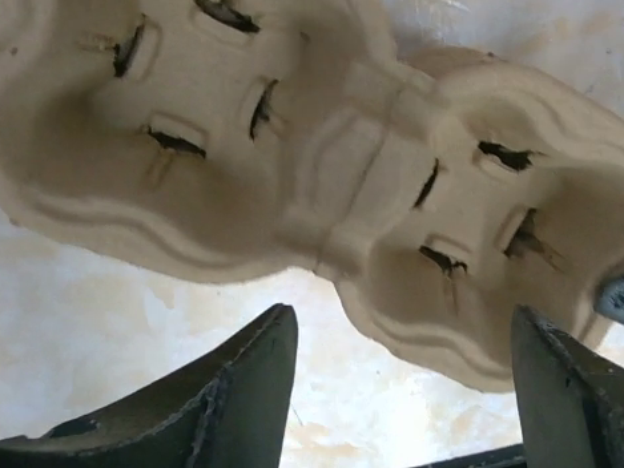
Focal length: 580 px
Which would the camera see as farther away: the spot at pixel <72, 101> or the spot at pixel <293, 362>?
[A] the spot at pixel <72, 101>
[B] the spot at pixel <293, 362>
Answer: [A] the spot at pixel <72, 101>
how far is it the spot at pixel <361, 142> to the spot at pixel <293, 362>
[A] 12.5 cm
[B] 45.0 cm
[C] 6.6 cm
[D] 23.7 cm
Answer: [C] 6.6 cm
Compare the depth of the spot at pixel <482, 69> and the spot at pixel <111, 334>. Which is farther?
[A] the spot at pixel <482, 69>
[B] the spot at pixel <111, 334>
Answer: [B] the spot at pixel <111, 334>
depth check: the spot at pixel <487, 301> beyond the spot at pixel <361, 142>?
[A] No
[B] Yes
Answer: [B] Yes
